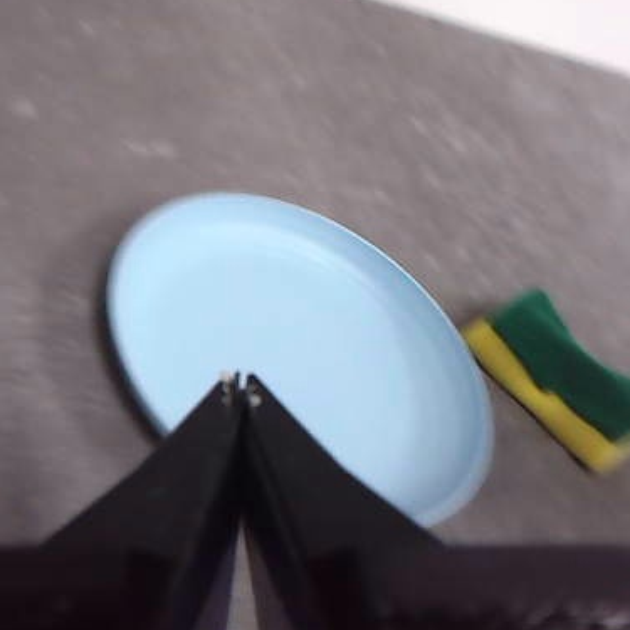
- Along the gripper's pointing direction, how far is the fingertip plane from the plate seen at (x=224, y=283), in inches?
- About 10.2 in.
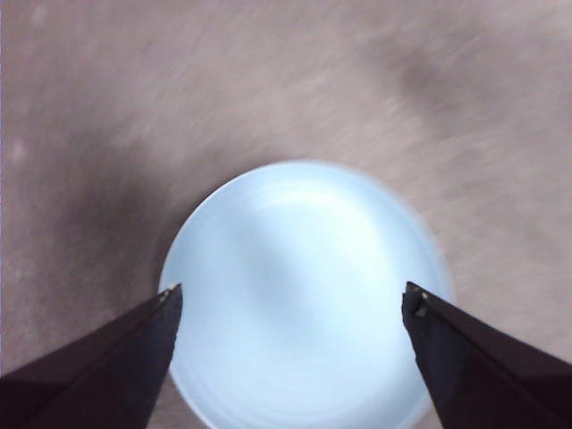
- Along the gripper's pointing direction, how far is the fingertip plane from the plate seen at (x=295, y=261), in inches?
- About 6.2 in.
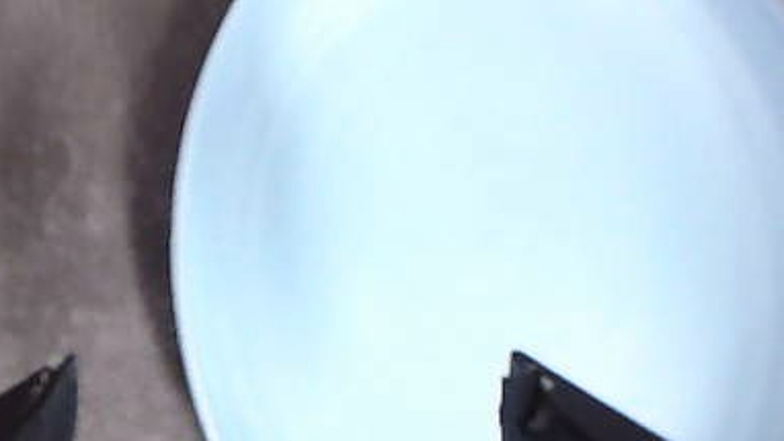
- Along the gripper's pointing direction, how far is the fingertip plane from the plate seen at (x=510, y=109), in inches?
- About 4.9 in.
